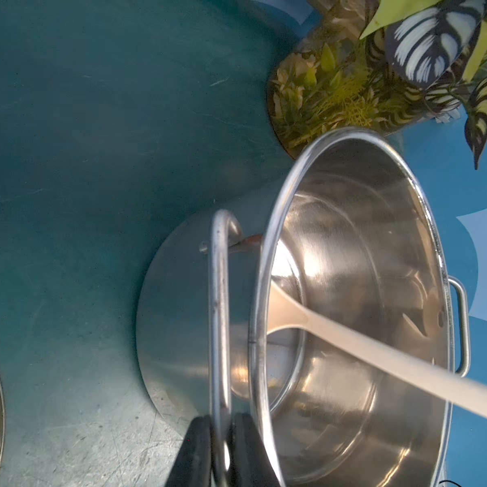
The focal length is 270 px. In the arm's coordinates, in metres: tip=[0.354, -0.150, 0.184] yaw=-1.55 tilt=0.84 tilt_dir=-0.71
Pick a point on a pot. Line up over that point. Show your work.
Pot: at (343, 239)
Spot straight below the gripper: (225, 409)
Gap right in the picture ≈ 0.219 m
Gap up in the picture ≈ 0.091 m
Picture right, in the arm's axes = (cos(yaw), sin(yaw)) = (cos(-1.55), sin(-1.55)) = (0.021, -1.000)
Picture up, in the arm's axes = (-sin(yaw), cos(yaw)) = (1.000, 0.021)
Move = gap right × picture right + gap up × picture up = 0.219 × (0.021, -1.000) + 0.091 × (1.000, 0.021) = (0.096, -0.217) m
New position = tip + move = (0.354, -0.150) + (0.096, -0.217) = (0.450, -0.367) m
Length of the move = √(0.096² + (-0.217)²) = 0.237 m
Lined up already (within 0.02 m)? 0.237 ≥ 0.02, so no
